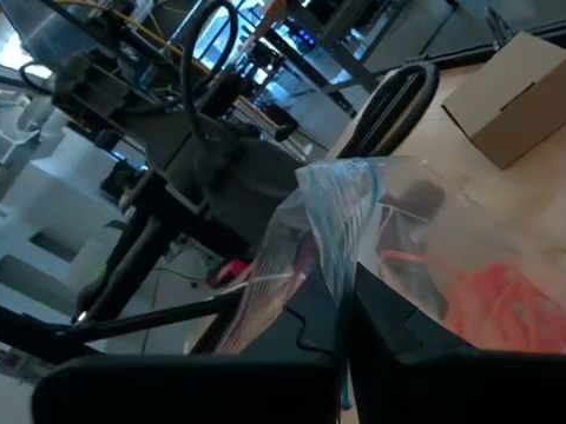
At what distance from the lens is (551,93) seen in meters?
0.322

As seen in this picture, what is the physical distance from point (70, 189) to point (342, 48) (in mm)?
4276

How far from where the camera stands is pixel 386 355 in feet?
0.199

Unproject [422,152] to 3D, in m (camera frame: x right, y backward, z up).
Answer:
(0.190, -0.511, 0.081)

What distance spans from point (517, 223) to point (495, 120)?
9.6cm

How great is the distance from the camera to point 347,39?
2256 millimetres

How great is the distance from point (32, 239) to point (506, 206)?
5.787m

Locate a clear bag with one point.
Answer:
[392, 224]

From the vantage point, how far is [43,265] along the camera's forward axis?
498.4cm

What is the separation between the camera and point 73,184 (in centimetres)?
502.1

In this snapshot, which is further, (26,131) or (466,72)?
(26,131)

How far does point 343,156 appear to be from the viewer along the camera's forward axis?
680 mm

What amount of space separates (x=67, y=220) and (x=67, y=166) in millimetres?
703

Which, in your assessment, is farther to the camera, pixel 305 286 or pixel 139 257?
pixel 139 257

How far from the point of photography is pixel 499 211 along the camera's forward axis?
13.43 inches

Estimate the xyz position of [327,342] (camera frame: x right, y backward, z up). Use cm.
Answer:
(0.7, -6.3, -2.1)

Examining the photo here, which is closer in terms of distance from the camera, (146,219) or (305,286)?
(305,286)

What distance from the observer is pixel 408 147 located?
54.8cm
